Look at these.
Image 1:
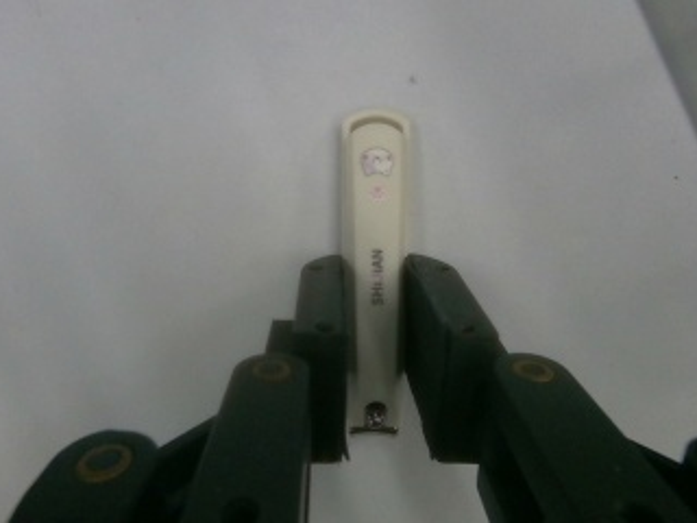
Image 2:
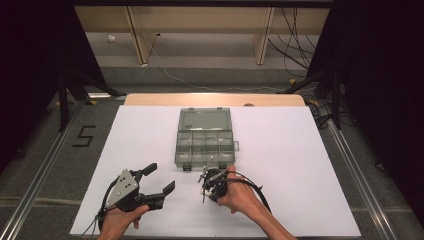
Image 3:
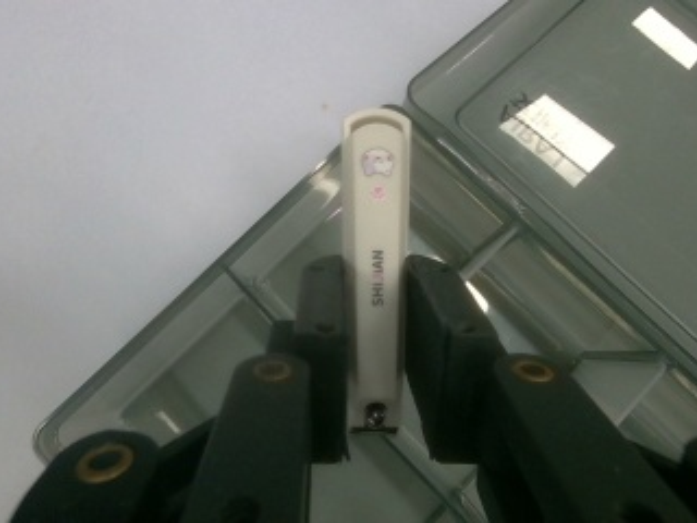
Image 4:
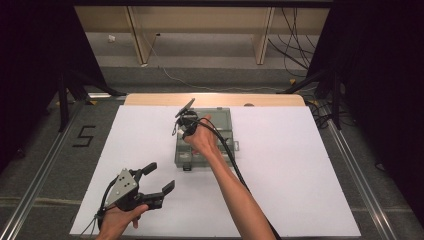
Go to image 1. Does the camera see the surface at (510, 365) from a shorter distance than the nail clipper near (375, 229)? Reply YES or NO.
YES.

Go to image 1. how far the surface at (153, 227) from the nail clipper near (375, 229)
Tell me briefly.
The distance of the surface at (153, 227) from the nail clipper near (375, 229) is about 5.5 centimetres.

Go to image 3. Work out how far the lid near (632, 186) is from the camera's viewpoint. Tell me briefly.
Looking through the camera, the lid near (632, 186) is about 16.9 centimetres away.

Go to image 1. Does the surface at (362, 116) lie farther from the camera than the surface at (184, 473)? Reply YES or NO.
YES.

